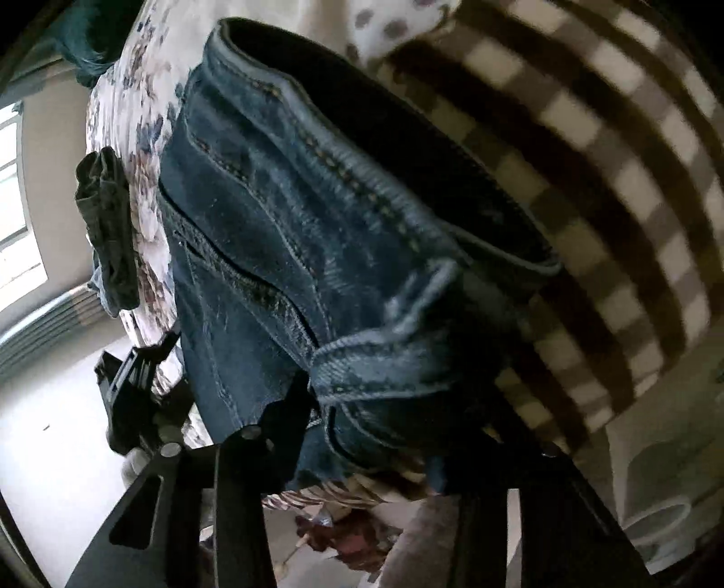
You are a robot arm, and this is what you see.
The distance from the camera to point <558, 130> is 2.8 in.
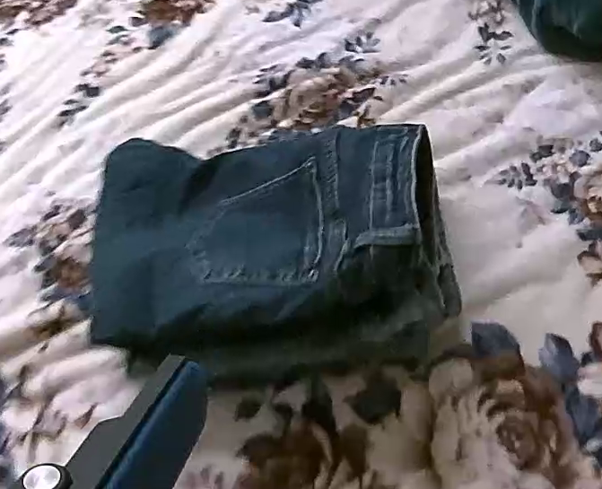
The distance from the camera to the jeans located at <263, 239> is 17.3 in.
